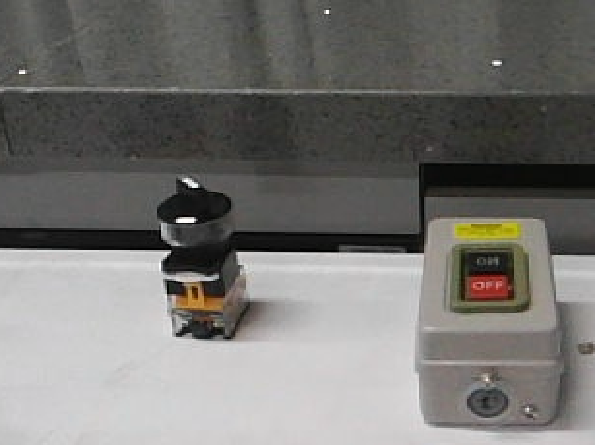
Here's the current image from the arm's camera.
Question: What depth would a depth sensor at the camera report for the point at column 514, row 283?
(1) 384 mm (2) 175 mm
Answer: (1) 384 mm

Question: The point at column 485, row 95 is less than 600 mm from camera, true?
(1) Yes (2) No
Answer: (1) Yes

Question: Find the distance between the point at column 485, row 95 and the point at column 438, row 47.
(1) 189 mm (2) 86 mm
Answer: (2) 86 mm

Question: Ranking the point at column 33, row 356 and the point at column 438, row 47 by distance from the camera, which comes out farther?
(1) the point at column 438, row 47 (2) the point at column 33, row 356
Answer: (1) the point at column 438, row 47

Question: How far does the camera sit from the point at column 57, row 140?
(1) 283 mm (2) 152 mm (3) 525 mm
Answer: (3) 525 mm

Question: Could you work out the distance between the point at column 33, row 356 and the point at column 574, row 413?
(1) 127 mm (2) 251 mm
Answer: (2) 251 mm

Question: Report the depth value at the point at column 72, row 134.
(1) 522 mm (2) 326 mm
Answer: (1) 522 mm

